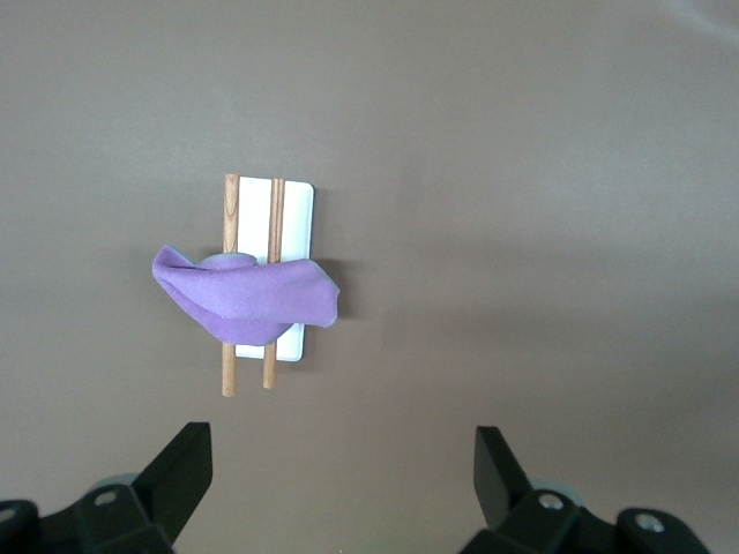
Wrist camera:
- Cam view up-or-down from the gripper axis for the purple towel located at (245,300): up
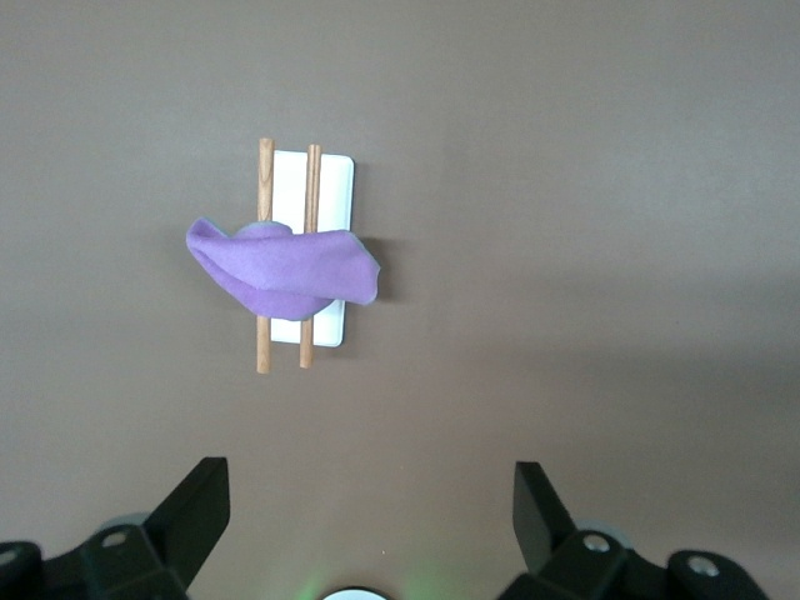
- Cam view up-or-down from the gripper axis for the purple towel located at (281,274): up
